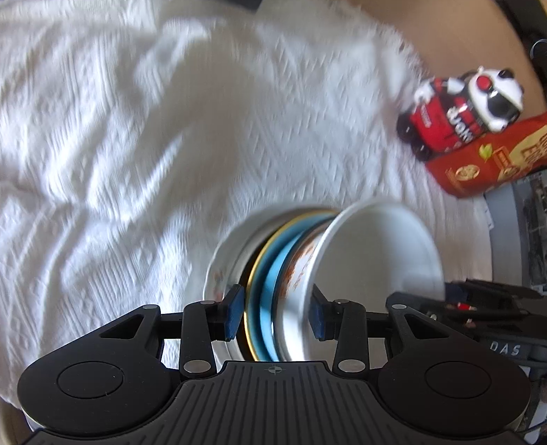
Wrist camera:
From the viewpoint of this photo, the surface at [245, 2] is 198mm away.
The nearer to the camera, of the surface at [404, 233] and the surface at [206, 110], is the surface at [404, 233].
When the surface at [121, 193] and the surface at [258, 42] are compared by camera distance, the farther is the surface at [258, 42].
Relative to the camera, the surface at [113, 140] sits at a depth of 177mm.
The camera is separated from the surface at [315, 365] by 63mm.
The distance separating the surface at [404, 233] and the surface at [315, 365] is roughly 139mm.
